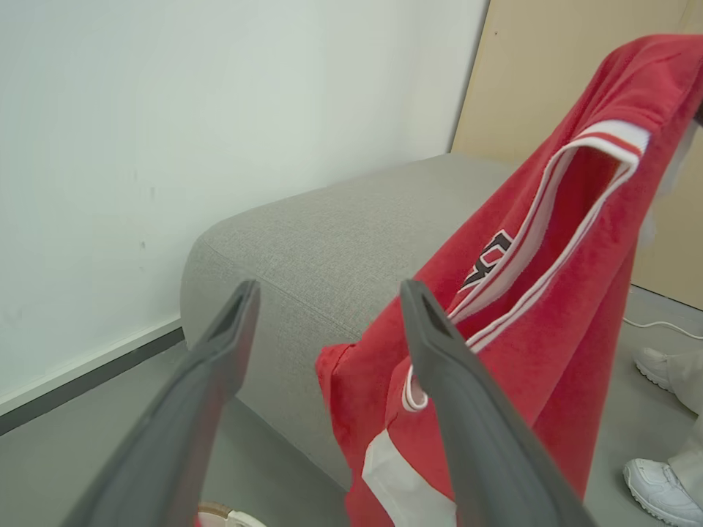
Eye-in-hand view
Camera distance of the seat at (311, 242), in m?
0.519
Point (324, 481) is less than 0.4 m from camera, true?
No
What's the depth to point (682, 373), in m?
0.799
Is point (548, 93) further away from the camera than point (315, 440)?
Yes
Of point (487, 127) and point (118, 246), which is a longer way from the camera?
point (487, 127)
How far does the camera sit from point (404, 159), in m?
1.298
